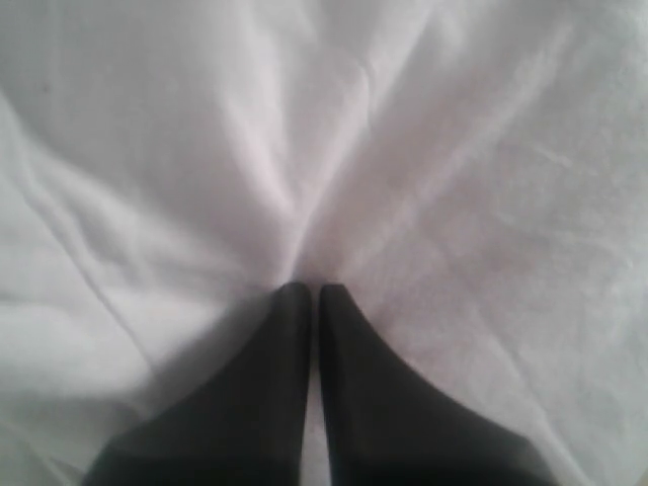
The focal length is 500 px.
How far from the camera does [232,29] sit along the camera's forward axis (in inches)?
4.69

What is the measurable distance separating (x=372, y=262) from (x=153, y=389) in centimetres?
6.4

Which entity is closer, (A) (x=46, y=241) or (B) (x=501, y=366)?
(A) (x=46, y=241)

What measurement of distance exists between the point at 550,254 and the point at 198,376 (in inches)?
3.93

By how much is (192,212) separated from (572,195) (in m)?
0.101

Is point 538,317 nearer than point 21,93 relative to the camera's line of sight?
No

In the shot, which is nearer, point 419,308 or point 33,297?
point 33,297

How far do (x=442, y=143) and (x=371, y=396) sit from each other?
8.1cm

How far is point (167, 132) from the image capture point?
11.9cm

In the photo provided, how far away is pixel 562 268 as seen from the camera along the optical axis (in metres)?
0.140

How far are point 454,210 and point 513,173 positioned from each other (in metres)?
0.019

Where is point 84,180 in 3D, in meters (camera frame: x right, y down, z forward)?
(-0.053, -0.009, 0.113)

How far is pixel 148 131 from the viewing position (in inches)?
4.63

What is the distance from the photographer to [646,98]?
0.132 metres

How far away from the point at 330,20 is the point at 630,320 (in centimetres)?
11.8

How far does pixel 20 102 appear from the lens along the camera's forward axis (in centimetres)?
10.6

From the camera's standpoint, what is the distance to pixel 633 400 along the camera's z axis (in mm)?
148

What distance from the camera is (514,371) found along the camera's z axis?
14.2cm

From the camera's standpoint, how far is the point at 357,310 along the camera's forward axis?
10.4 centimetres

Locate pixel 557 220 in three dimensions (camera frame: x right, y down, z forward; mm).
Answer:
(64, 0, 137)

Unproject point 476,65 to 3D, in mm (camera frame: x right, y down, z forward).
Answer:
(40, -40, 130)
